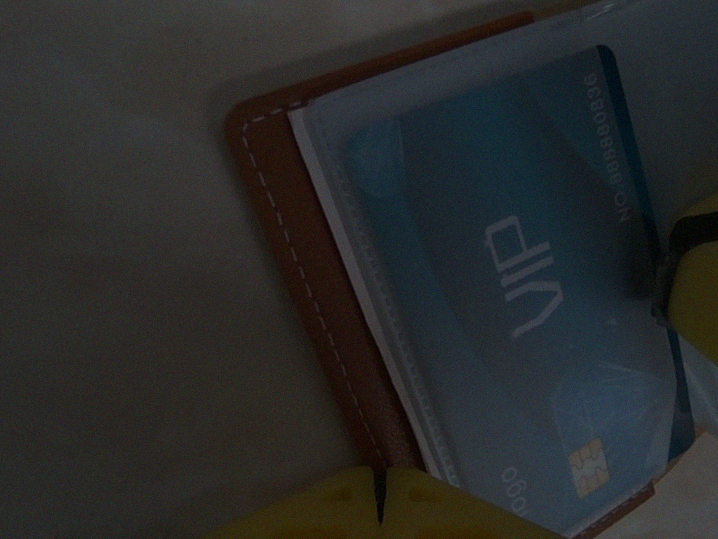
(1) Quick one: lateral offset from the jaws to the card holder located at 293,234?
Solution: 13 millimeters left.
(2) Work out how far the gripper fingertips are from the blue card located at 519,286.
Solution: Roughly 44 millimeters.
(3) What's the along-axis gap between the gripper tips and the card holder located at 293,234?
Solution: Roughly 6 millimeters.
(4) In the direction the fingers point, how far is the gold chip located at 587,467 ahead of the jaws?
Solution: Roughly 8 millimeters.
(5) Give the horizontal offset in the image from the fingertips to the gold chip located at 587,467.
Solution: 40 millimeters right.
